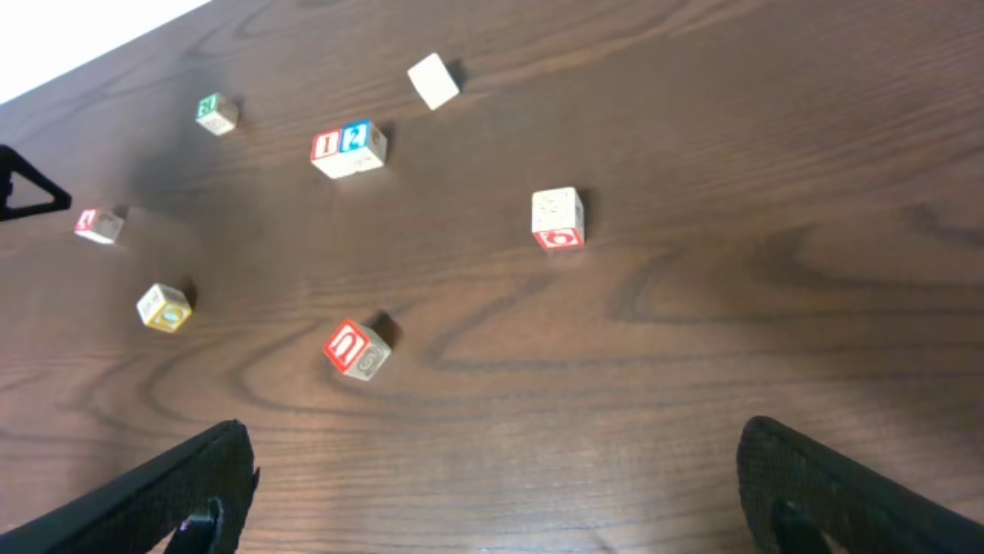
The real width of the yellowish cube located at (162, 307) is roughly 4.2 cm.
